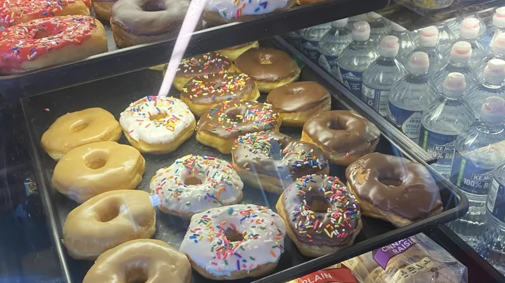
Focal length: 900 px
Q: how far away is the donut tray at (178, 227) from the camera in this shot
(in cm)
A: about 92.3 centimetres
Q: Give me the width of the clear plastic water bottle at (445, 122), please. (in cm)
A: about 5.8 centimetres
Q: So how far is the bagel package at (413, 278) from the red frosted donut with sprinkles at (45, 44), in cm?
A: about 45.6 centimetres
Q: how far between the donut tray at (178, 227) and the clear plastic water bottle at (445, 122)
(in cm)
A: about 36.7 centimetres
